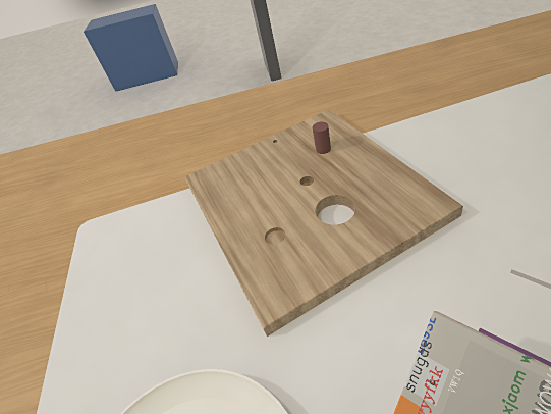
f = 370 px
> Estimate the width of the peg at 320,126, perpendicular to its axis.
Around 0.017 meters
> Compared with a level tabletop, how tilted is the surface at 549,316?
Around 0 deg
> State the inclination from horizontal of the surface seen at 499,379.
Around 30 deg
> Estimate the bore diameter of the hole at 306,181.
Around 0.014 meters
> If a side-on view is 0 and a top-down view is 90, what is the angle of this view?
Around 45 deg
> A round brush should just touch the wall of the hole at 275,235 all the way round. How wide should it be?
Around 0.019 meters
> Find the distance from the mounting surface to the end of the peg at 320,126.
Around 0.030 meters
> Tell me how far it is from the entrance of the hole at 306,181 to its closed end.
Around 0.008 meters
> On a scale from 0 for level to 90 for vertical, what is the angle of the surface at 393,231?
Around 0 deg
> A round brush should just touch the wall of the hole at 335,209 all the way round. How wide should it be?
Around 0.036 meters
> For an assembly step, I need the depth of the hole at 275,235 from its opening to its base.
Around 0.004 meters
